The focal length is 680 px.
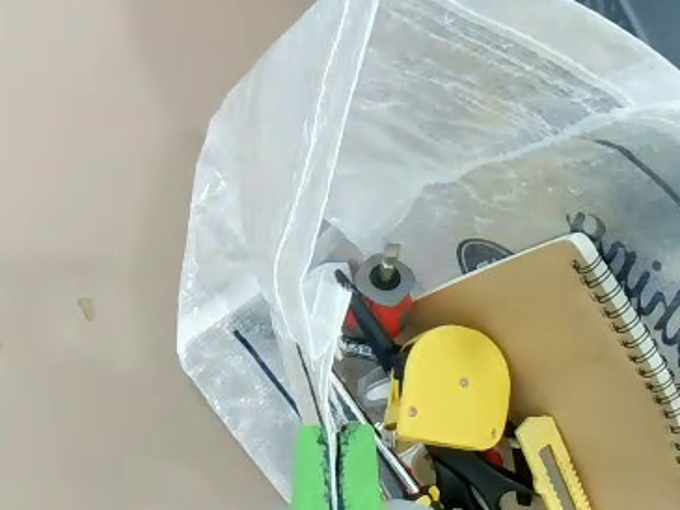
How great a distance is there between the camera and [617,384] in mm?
271

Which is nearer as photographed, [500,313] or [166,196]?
[500,313]

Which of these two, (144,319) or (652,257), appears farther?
(144,319)

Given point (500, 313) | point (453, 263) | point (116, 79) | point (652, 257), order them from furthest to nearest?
1. point (116, 79)
2. point (453, 263)
3. point (500, 313)
4. point (652, 257)

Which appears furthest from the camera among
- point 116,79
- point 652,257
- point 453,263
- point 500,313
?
point 116,79

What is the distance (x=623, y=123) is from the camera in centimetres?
20.3

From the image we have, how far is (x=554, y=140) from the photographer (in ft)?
0.75

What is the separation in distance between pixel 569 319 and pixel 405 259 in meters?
0.09

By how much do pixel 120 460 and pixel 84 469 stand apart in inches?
0.84

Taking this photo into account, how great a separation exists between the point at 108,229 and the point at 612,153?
257 mm

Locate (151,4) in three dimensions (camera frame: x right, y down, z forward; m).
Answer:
(-0.109, -0.145, 0.363)

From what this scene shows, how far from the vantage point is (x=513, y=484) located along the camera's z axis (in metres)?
0.31

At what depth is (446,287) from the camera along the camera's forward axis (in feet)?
1.01

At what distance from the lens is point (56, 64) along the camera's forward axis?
1.148 feet

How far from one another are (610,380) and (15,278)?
0.997 feet

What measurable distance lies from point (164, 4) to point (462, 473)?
302 mm

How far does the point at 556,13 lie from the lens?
0.581ft

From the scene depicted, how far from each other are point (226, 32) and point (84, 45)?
0.08 metres

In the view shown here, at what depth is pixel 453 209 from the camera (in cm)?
29.5

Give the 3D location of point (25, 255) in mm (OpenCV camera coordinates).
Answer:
(-171, -1, 342)

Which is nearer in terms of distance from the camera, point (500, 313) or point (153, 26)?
point (500, 313)

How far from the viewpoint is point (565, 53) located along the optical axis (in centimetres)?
18.8

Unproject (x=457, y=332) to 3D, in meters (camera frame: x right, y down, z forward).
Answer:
(0.054, 0.036, 0.309)
